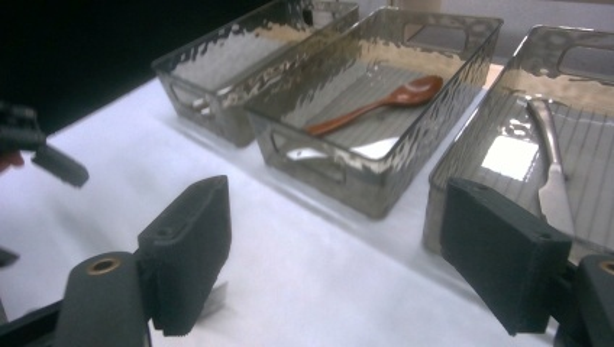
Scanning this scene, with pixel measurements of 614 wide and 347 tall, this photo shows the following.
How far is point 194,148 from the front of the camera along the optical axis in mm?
393

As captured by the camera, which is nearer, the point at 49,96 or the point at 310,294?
the point at 310,294

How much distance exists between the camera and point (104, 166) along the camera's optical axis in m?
0.394

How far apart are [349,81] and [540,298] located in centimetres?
39.2

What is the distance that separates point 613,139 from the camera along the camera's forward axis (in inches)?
11.65

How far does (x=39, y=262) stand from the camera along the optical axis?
306mm

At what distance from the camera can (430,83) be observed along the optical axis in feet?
1.206

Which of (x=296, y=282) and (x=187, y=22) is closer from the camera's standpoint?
(x=296, y=282)

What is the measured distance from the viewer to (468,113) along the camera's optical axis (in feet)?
1.164

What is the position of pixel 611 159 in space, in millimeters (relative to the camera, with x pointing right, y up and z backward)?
(273, 13, -280)

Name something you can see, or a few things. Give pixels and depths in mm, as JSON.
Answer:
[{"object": "wooden spoon", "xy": [377, 104], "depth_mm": 370}, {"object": "knife", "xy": [553, 159], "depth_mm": 281}]

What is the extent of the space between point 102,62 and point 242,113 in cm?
49.2

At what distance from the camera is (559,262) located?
6.5cm

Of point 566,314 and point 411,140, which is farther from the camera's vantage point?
point 411,140

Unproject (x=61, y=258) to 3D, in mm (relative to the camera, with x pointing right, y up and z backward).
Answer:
(-240, -83, -306)

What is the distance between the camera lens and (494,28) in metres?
0.346

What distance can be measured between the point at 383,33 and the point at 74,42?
584 mm

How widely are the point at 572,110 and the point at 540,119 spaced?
4.4cm
